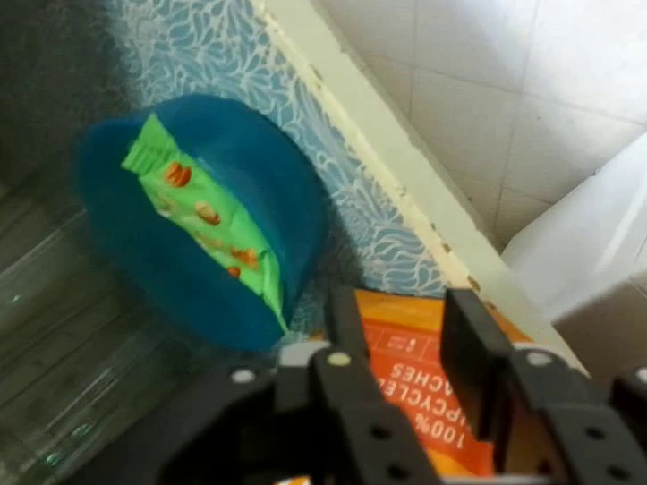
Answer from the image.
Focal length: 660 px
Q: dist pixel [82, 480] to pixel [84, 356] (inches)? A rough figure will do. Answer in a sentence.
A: The actual distance between pixel [82, 480] and pixel [84, 356] is close to 12 inches.
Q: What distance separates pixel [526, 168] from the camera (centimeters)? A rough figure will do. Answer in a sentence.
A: Pixel [526, 168] is at a depth of 65 centimeters.
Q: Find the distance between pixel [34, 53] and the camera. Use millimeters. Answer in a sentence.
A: Measured from the camera, pixel [34, 53] is 331 millimeters away.
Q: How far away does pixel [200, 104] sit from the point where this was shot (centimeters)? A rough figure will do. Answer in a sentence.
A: From the lens, pixel [200, 104] is about 26 centimeters away.
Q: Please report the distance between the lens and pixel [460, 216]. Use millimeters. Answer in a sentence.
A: Relative to the camera, pixel [460, 216] sits at a depth of 265 millimeters.
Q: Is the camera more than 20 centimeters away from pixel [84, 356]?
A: yes
